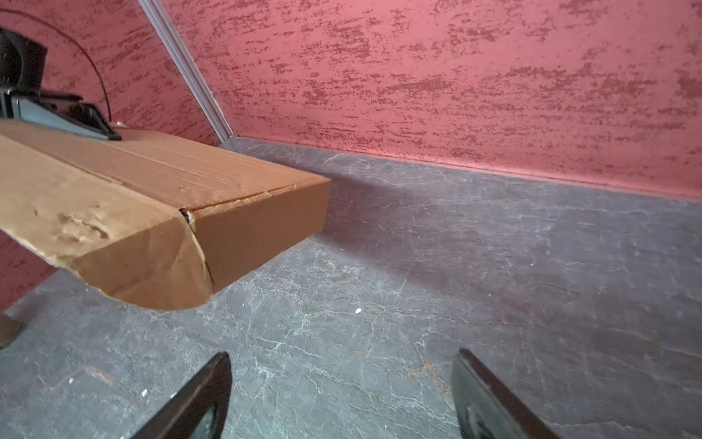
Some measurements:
Input: How far is the spot at pixel [469, 73] from me, looking through this camera? I need it in mm.
Output: 382 mm
Input: I need to know: is the spot at pixel [220, 410] over 140 mm from the camera? Answer yes or no.
Output: no
Input: Find the depth of the spot at pixel [239, 197]. I need it in mm.
Output: 161 mm
